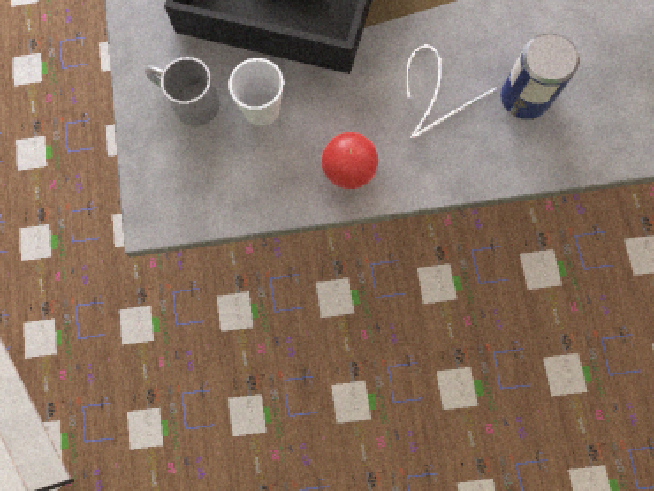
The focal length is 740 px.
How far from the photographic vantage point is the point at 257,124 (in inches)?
39.20

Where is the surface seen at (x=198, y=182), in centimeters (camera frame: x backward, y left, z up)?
(-98.7, 17.5, 8.5)

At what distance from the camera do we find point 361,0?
0.96m

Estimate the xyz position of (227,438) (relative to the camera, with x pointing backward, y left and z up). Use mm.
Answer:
(-1602, 217, -417)

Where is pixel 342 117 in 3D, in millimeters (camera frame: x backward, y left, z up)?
(-1005, -20, 176)

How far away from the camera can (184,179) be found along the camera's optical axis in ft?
3.24

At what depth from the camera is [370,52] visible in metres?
1.02

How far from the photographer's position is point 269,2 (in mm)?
1038

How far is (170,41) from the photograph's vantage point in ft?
3.38

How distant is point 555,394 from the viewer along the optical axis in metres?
1.62

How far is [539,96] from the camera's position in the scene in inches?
36.36

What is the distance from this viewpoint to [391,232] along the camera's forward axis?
66.62 inches
